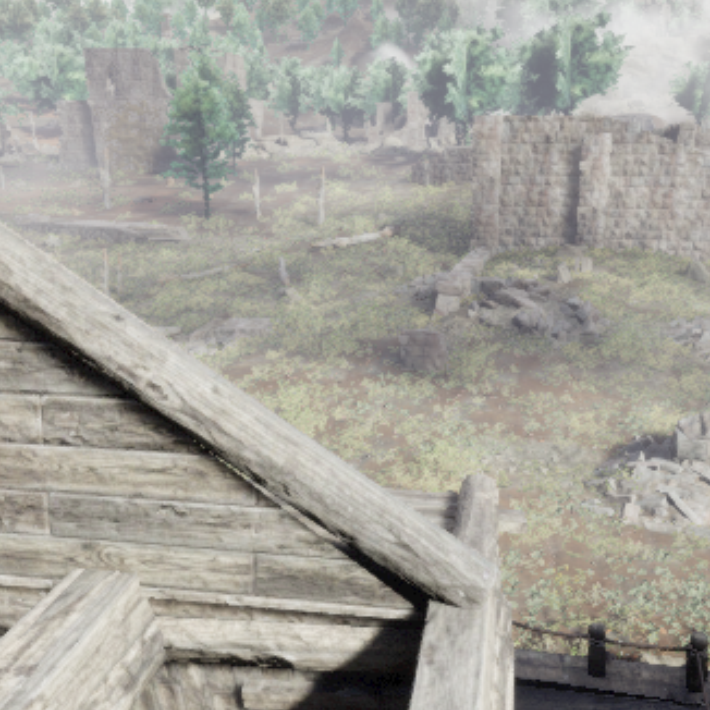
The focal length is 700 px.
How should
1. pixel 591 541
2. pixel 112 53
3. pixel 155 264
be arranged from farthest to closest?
pixel 112 53 → pixel 155 264 → pixel 591 541

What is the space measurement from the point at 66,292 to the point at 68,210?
57.8 metres

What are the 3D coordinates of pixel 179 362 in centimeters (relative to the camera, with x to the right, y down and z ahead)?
(-106, 6, 450)

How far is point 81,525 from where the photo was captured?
5083 mm

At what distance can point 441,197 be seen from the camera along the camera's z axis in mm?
51787

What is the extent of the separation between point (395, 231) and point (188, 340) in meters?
17.9

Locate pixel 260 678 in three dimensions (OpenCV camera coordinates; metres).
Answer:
(-0.70, 2.48, 5.35)

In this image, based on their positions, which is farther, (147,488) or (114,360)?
(147,488)

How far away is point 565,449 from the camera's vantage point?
1661cm

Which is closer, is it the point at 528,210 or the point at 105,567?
the point at 105,567

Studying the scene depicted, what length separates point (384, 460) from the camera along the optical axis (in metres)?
16.3

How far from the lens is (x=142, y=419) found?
472 centimetres

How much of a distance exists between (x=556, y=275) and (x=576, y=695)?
2211 cm

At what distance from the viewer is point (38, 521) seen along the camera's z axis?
516cm

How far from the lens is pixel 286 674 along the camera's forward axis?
17.3 feet

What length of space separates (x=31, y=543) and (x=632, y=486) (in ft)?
41.2

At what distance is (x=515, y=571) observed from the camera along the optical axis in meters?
12.7

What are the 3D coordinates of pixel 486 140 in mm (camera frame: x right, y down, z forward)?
(6310, -9999, 32566)

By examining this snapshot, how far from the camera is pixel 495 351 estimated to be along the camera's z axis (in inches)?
842

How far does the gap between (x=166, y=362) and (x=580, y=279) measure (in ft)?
82.7

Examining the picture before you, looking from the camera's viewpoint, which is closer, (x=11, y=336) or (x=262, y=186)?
(x=11, y=336)

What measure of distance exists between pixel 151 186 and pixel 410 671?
65998mm

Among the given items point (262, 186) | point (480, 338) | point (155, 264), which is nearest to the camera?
point (480, 338)
